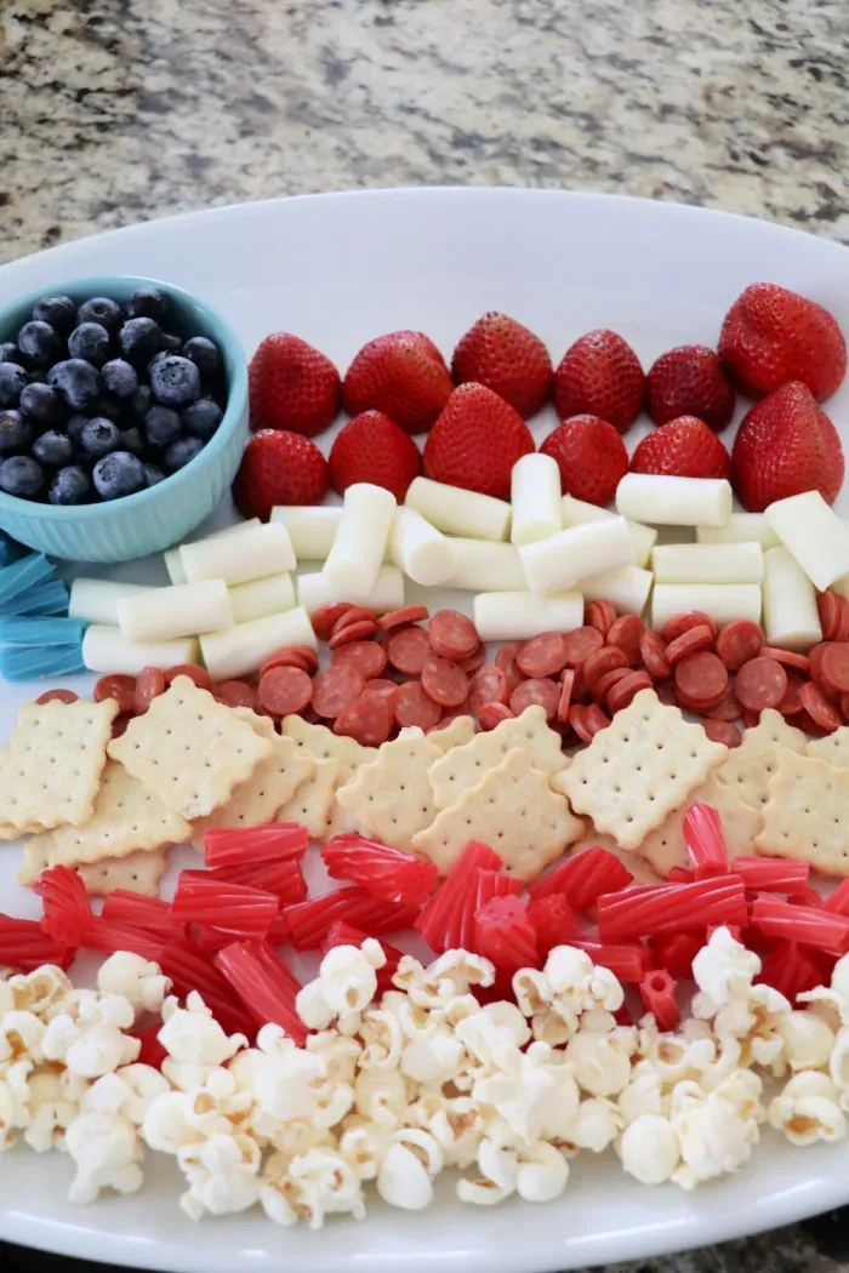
What distance is the strawberry at <477, 441> from the camera at? In camera coordinates, the strawberry at <477, 441> has a depth of 0.712 m.
What distance is the cracker with holes at <639, 769> from the camera at? In camera coordinates, the cracker with holes at <639, 769> has a depth of 0.652 m.
What distance is the square cracker at <505, 820> from the camera at? In camera coordinates, the square cracker at <505, 820> has a depth of 0.645 m.
What distance is the white cheese stick piece at <575, 555> from the camera at? In camera coordinates, the white cheese stick piece at <575, 555> has a depth of 0.684 m.
What distance is the point at <397, 783> from the camera at? In camera coordinates, the point at <397, 783> has a depth of 0.654 m.
What distance is the point at <329, 222> from the camera at? In camera coordinates, the point at <329, 222> has a depth of 0.770 m.
